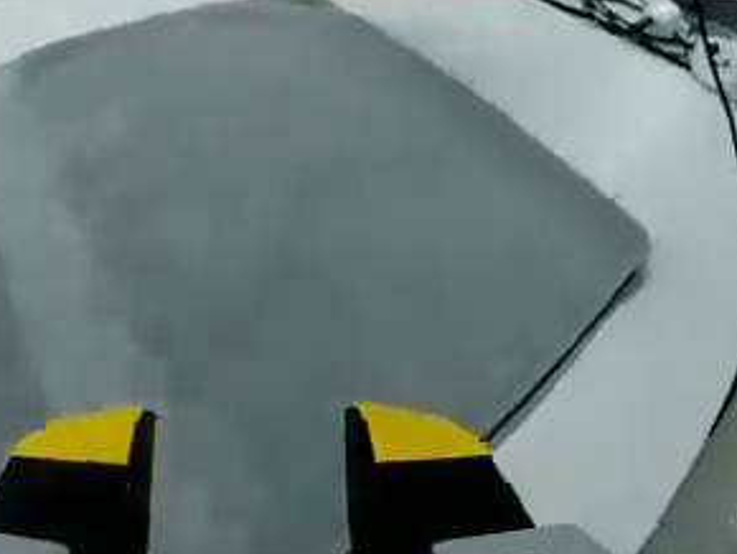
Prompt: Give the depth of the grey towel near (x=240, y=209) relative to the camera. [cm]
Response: Depth: 25.9 cm.

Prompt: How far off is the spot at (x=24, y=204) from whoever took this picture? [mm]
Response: Maybe 227 mm.

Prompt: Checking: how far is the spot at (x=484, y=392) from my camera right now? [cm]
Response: 22.7 cm, roughly.

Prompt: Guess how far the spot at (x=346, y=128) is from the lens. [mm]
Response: 316 mm from the camera.

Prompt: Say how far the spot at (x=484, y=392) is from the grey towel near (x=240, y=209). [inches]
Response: Estimated: 5.7 in.

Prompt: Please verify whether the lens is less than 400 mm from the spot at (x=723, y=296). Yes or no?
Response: yes

